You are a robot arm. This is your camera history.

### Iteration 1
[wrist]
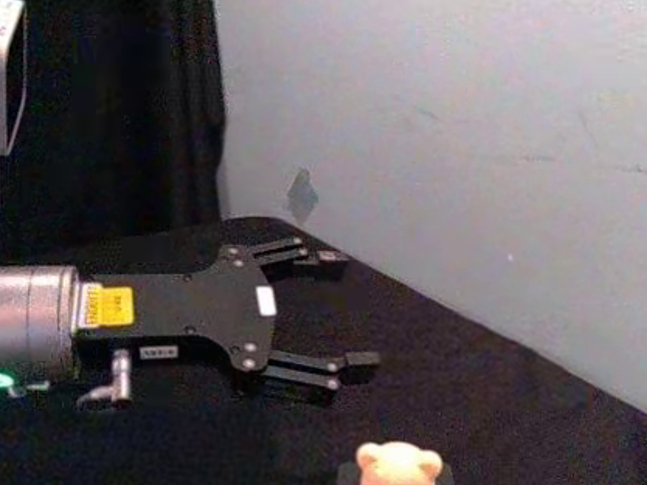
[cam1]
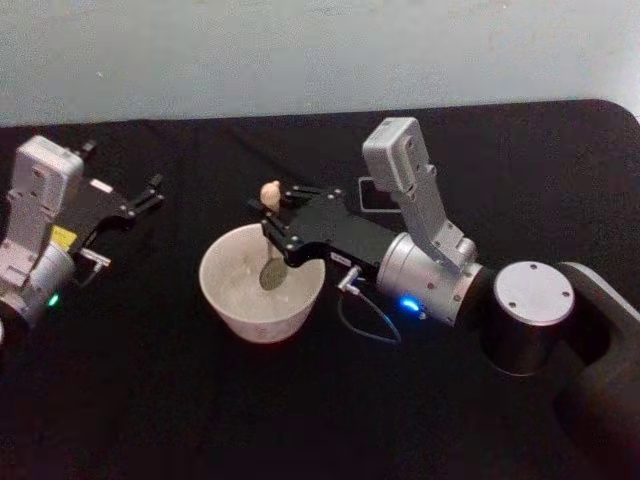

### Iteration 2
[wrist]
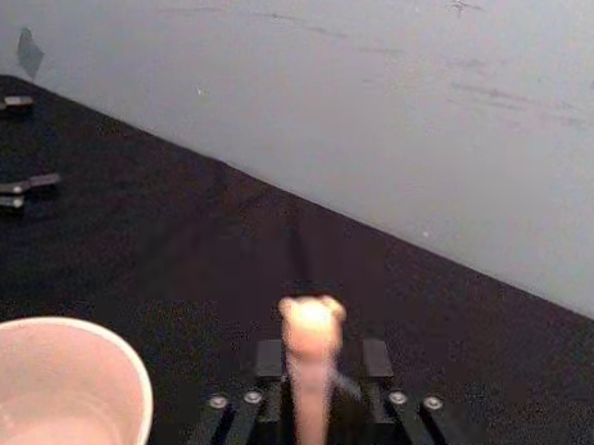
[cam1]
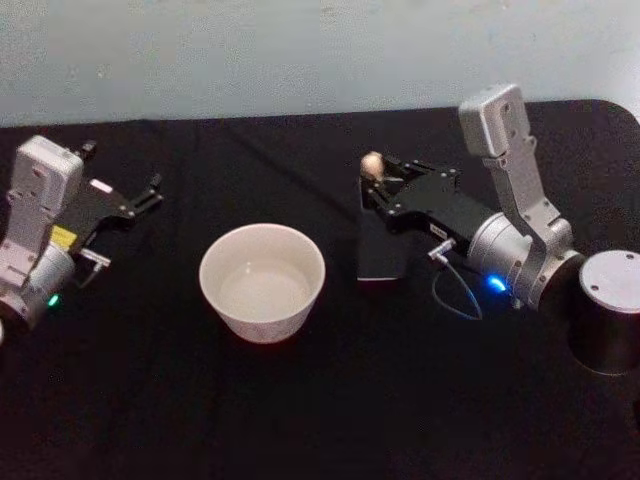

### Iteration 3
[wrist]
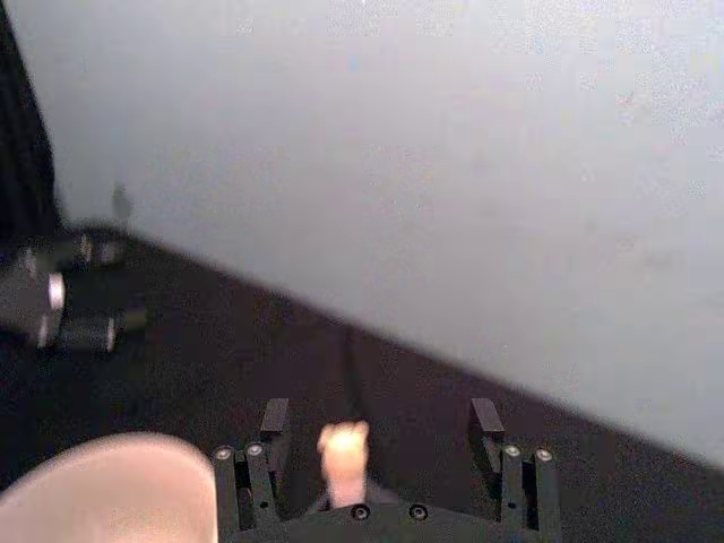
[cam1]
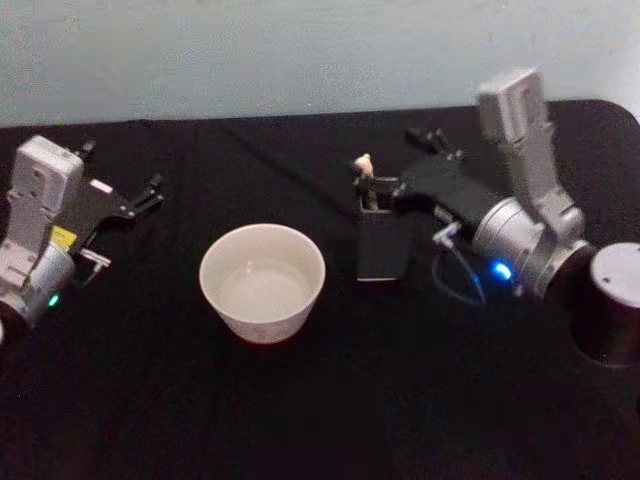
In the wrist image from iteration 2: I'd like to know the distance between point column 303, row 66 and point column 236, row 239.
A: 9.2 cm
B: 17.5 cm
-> B
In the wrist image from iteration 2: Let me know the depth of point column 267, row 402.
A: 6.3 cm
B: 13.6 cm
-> B
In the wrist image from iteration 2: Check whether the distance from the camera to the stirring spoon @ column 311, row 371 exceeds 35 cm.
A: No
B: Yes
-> A
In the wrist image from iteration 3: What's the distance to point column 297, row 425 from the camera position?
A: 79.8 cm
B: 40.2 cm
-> B
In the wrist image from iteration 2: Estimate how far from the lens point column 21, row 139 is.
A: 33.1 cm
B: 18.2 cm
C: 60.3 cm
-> C
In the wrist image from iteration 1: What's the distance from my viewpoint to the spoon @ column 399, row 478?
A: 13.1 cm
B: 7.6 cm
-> A
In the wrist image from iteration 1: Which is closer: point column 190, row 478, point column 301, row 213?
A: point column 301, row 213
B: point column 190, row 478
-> B
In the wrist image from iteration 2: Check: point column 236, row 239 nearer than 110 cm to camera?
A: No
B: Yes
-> B
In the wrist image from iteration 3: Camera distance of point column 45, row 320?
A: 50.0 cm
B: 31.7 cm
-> B
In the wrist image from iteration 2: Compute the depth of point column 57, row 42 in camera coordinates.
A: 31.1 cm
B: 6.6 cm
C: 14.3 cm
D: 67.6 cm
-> D
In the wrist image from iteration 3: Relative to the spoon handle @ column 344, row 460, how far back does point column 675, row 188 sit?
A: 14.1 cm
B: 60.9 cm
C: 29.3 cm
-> A
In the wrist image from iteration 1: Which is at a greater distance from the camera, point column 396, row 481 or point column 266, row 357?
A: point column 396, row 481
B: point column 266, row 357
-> B
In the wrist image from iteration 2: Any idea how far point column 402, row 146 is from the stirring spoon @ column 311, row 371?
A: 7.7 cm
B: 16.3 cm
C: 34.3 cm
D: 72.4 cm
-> C
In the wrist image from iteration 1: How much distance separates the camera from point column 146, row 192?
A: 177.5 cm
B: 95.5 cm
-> B
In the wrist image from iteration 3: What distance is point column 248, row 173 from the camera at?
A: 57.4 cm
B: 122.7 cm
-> A
